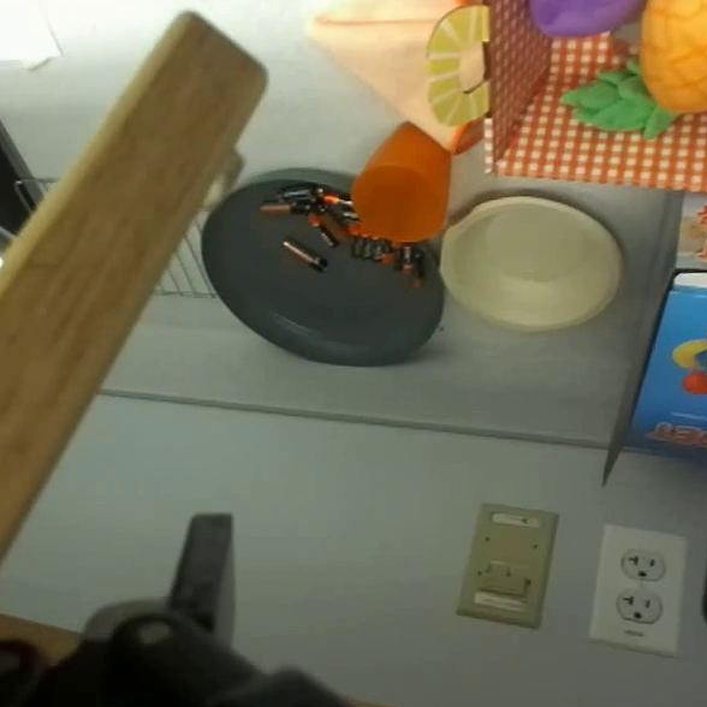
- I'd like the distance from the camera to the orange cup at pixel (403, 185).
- ~72.3 cm
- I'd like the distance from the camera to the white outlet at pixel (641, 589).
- ~76.5 cm
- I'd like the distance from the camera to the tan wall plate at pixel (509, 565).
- ~81.1 cm
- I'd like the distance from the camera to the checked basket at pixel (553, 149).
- ~63.0 cm
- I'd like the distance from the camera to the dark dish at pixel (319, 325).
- ~97.8 cm
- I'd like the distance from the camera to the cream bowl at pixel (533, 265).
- ~82.2 cm
